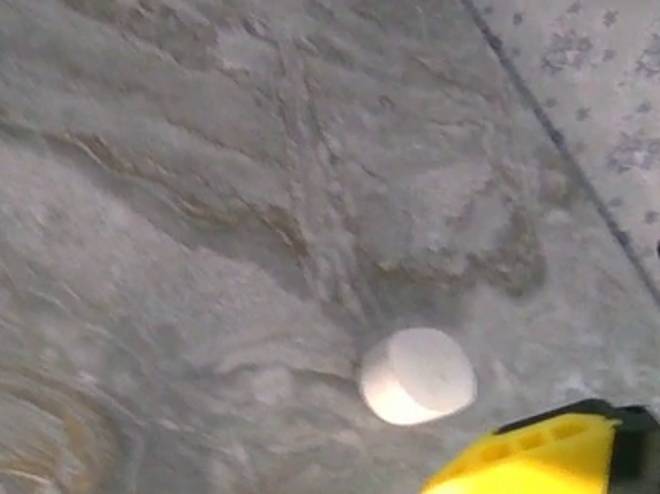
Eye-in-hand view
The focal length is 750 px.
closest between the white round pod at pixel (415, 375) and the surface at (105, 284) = The surface at (105, 284)
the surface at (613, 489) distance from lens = 23.4 centimetres
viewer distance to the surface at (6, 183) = 26.6 centimetres
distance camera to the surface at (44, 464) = 22.0 centimetres
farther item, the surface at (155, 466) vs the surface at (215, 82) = The surface at (215, 82)
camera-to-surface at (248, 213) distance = 35.0 centimetres
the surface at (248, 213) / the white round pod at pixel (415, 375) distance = 10.6 centimetres
